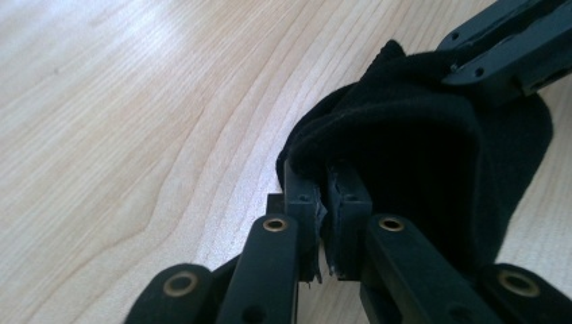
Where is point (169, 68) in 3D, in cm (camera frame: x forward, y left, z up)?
(15.2, 6.1, 4.9)

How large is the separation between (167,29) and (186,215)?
110 millimetres

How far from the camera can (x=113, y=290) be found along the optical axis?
4.22 inches

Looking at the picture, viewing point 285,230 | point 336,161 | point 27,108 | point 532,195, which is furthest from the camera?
point 27,108

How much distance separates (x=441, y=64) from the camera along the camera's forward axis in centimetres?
8.8

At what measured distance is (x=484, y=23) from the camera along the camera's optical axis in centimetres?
9.9

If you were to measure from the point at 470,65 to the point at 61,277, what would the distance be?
0.517ft

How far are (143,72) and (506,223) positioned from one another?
0.17 metres

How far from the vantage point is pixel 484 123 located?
0.09m

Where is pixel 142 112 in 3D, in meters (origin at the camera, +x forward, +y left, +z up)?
(0.140, 0.069, 0.024)

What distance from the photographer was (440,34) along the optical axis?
0.16 meters

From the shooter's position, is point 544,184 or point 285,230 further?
point 544,184

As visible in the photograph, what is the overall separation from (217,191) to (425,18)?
0.489 ft

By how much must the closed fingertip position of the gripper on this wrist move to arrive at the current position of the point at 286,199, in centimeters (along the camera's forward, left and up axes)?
(-3.5, 0.9, -0.2)

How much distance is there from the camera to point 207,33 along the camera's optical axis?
16.2 cm

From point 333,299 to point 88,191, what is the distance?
0.360 feet

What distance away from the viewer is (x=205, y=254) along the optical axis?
0.11m

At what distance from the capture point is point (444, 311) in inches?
1.84

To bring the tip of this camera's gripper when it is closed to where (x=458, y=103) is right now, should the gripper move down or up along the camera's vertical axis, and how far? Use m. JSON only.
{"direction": "up", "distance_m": 0.023}

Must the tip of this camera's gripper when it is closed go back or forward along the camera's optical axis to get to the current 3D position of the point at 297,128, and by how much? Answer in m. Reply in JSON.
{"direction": "forward", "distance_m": 0.020}

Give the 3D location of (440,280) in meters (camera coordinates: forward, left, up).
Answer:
(0.053, -0.028, -0.021)

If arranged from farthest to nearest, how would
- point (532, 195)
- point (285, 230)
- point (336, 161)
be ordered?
point (532, 195), point (336, 161), point (285, 230)

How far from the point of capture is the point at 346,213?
7.4cm

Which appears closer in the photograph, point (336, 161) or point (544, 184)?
point (336, 161)

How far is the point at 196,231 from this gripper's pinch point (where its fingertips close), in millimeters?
50

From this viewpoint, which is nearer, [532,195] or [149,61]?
[532,195]

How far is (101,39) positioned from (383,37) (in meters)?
0.16
